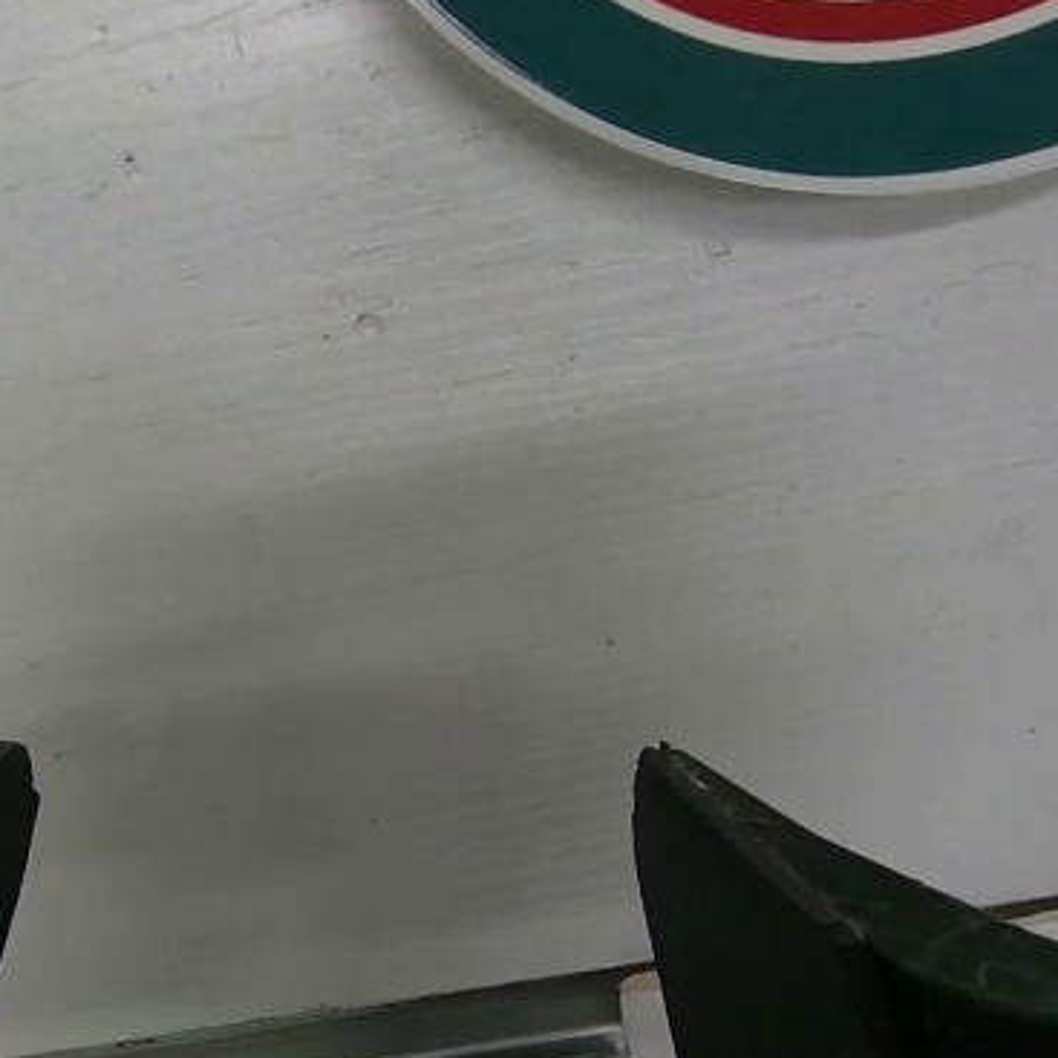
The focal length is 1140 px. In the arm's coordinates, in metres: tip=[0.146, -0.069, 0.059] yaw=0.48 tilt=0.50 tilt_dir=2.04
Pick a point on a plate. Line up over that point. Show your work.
Plate: pixel (776, 64)
Going straight down, the gripper lands at: (337, 631)
Offset right in the picture ≈ 0.060 m
Offset up in the picture ≈ 0.087 m
Picture right, in the arm's axes = (cos(yaw), sin(yaw)) = (cos(0.48), sin(0.48)) = (0.887, 0.462)
Picture up, in the arm's axes = (-sin(yaw), cos(yaw)) = (-0.462, 0.887)
Move = offset right · picture right + offset up · picture up = 0.060 · (0.887, 0.462) + 0.087 · (-0.462, 0.887) = (0.013, 0.105) m
Target = tip + move = (0.146, -0.069) + (0.013, 0.105) = (0.159, 0.036) m
Distance to move = √(0.013² + 0.105²) = 0.106 m
Lined up to begin with (within 0.02 m)? 0.106 ≥ 0.02, so no
